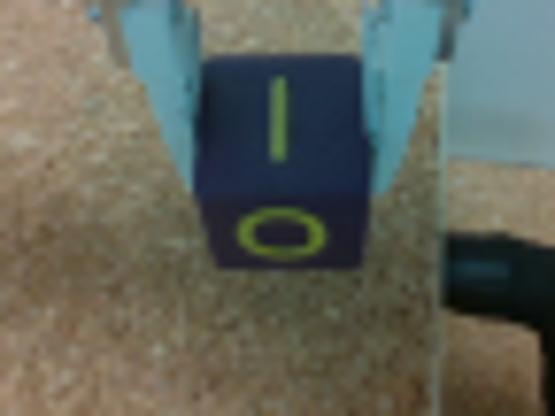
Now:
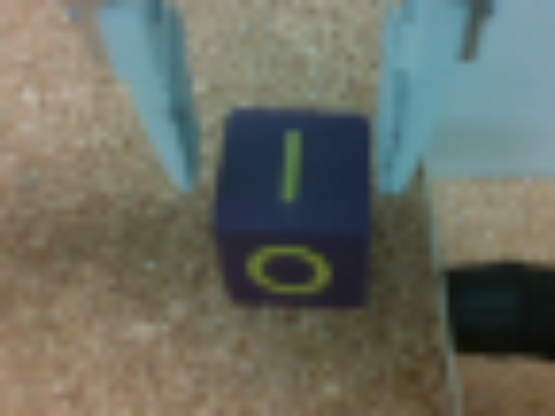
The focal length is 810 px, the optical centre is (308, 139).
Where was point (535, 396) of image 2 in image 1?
[519, 369]
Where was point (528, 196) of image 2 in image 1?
[538, 185]
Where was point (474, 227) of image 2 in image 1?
[483, 208]
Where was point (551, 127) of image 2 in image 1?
out of view
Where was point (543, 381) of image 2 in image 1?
[528, 356]
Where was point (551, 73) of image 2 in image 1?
out of view
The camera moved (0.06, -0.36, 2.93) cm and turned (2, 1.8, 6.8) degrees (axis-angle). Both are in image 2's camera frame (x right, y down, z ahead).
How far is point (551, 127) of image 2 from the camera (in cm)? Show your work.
Match in image 1: out of view, so can't triangulate
Estimated depth ≈ 46.9 cm
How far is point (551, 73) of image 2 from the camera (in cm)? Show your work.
Match in image 1: out of view, so can't triangulate
Estimated depth ≈ 43.6 cm
